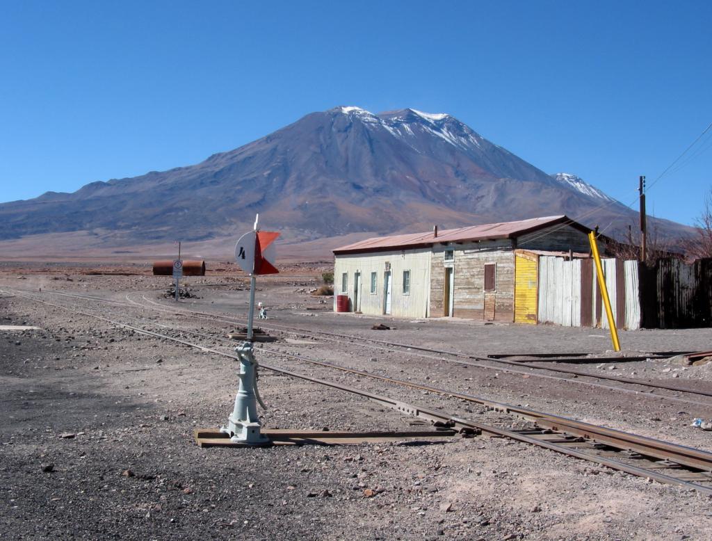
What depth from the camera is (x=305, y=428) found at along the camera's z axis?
862cm

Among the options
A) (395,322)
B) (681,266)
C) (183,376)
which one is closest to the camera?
(183,376)

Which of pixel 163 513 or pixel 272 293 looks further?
pixel 272 293

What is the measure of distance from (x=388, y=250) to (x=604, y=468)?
31.9m

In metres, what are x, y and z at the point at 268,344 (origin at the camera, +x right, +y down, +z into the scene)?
(-2.18, 1.85, 19.70)

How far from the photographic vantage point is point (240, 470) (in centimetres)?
674

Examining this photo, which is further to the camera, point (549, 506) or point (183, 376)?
point (183, 376)

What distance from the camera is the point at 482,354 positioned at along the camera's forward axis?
699 inches

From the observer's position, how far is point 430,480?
6.51 m

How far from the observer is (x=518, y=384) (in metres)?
12.9

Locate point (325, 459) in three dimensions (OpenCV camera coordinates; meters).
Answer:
(-0.28, 1.73, 7.22)

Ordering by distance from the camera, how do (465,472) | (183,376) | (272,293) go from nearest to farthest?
(465,472) → (183,376) → (272,293)

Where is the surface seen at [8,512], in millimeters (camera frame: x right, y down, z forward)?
(-2386, 1664, 5418)

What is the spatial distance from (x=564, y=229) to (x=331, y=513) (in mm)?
27009

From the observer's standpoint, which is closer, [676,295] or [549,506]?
[549,506]

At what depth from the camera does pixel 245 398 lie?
7770 millimetres

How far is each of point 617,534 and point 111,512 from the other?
3432 mm

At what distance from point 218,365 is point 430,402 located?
5451mm

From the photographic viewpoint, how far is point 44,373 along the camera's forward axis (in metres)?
13.5

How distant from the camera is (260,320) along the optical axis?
100 feet

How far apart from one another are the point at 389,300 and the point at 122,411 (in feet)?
94.5

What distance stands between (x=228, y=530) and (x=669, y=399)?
7957 mm

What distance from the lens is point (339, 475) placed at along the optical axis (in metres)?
6.66
